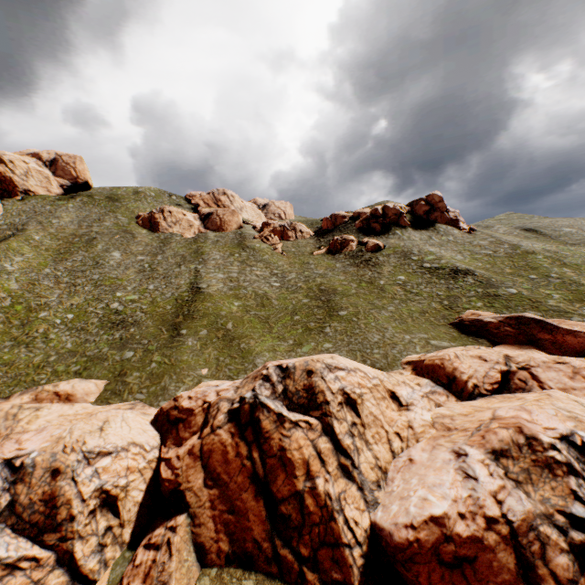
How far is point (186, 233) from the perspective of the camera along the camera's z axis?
6838 cm

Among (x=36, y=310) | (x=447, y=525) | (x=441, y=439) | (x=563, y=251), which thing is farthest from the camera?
(x=563, y=251)

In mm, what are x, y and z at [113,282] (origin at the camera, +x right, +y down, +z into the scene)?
(-30165, -1620, 49375)

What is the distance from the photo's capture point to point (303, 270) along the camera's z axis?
181 ft

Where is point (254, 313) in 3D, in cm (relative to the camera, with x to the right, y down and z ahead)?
(-536, 291, 4134)

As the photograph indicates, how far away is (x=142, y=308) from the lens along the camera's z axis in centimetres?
4328

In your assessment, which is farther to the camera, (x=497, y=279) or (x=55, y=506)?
(x=497, y=279)

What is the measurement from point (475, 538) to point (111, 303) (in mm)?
48352

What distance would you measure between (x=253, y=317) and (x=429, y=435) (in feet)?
84.1

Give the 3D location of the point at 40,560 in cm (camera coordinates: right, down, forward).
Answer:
(-1274, 1357, 1480)

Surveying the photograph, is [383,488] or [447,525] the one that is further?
[383,488]

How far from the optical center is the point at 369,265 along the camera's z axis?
173 ft

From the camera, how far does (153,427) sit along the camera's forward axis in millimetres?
22047

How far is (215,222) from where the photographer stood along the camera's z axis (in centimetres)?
7138

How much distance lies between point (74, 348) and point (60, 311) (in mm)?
9896

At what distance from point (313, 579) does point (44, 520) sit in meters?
14.7

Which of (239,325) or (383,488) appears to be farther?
(239,325)

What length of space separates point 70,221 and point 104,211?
8.88 meters

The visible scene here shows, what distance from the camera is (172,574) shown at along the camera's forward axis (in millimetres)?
15070

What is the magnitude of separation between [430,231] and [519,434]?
172ft

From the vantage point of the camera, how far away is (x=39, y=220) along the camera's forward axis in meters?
64.5

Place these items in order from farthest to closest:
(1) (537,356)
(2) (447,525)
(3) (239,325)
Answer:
(3) (239,325) > (1) (537,356) > (2) (447,525)

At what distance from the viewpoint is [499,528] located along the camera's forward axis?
13305mm
